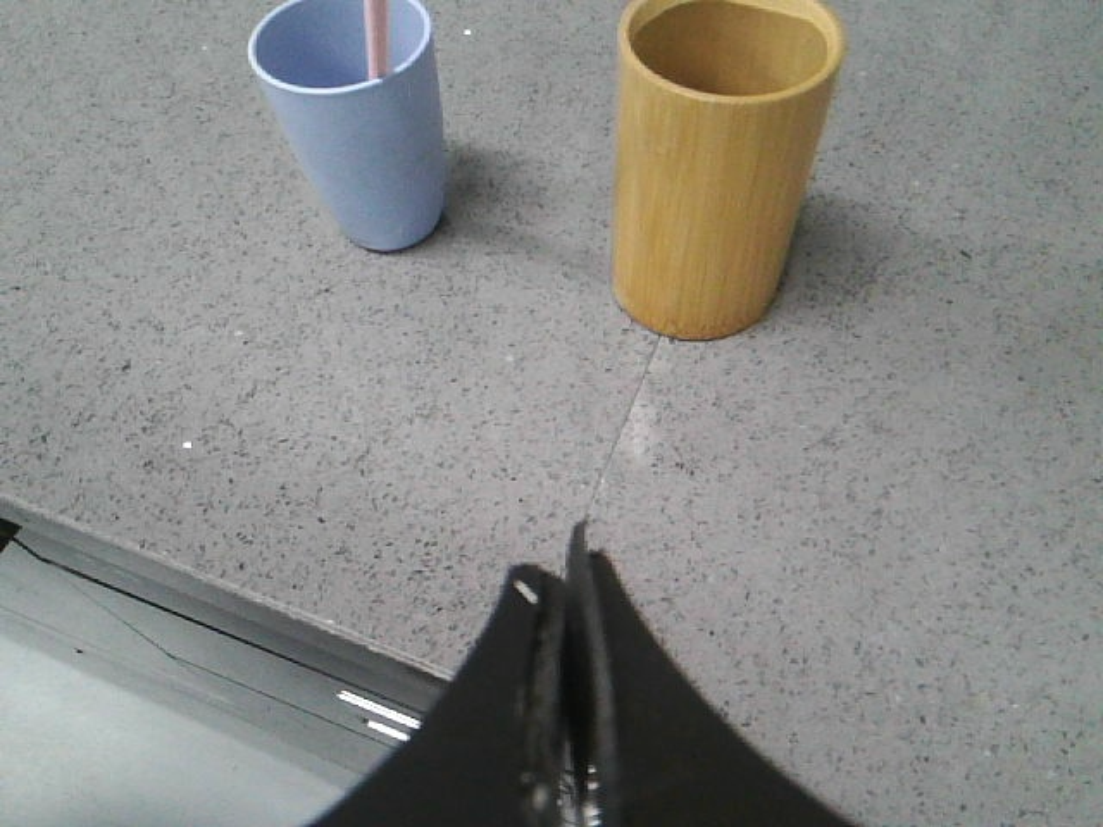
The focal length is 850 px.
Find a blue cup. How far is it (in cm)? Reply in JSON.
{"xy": [352, 119], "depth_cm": 35.3}
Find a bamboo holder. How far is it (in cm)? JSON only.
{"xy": [724, 162], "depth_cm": 30.9}
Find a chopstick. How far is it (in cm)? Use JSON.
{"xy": [374, 33], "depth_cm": 34.3}
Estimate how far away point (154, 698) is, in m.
1.121
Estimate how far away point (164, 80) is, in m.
0.532
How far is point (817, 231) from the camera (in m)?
0.431
